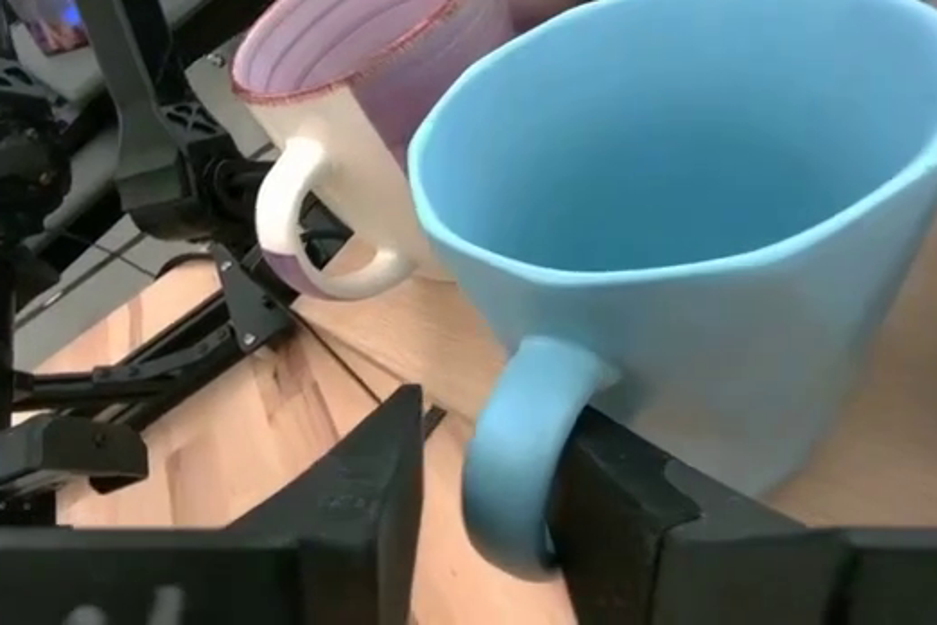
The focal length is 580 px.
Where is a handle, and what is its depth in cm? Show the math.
Position in the image: (553, 374)
Edge pixels: (493, 562), (564, 342)
Span in the image = sqrt((564 - 493)^2 + (562 - 342)^2) = 231 px
Actual span ≈ 3.4 cm
Depth = focal length * actual span / span in the image = 580 * 3.4 / 231 = 8.5 cm
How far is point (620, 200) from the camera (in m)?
0.137
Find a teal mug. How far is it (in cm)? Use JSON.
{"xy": [681, 160], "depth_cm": 12.8}
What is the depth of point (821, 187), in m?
0.110
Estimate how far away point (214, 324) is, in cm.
50.1
